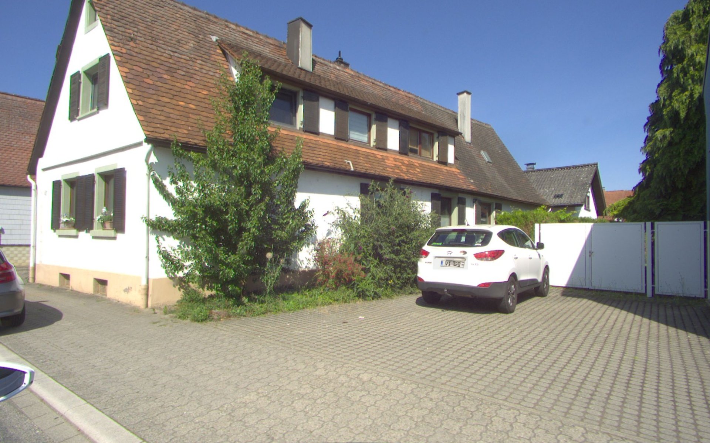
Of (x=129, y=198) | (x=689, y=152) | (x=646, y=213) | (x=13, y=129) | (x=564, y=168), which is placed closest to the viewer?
(x=129, y=198)

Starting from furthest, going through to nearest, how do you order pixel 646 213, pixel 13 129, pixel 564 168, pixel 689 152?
pixel 564 168
pixel 13 129
pixel 646 213
pixel 689 152

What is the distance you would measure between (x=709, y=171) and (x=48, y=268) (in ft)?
61.9

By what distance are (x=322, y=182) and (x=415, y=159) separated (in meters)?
4.71

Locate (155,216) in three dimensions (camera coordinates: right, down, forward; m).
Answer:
(-4.09, -0.24, 7.42)

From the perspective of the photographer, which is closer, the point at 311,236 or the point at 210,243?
the point at 210,243

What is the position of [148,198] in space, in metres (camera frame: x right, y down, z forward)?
(-4.02, -0.56, 7.07)

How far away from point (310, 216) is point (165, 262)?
2969mm

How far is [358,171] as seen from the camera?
32.9ft

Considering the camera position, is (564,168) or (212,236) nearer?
(212,236)

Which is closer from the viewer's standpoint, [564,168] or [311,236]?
[311,236]

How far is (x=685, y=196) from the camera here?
11.6m

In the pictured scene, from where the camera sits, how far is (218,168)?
6503 millimetres

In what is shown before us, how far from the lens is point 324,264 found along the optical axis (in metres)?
7.99

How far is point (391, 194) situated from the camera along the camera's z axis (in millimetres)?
9261

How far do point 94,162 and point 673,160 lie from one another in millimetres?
16820

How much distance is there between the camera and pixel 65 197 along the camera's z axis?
31.9 ft

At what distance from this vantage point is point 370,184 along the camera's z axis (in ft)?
30.9

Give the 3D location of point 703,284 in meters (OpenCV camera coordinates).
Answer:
(8.37, 1.31, 8.73)

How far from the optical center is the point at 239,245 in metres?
6.21

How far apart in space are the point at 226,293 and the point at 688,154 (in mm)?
14165

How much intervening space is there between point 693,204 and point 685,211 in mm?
304

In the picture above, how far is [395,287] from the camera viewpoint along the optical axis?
9029mm
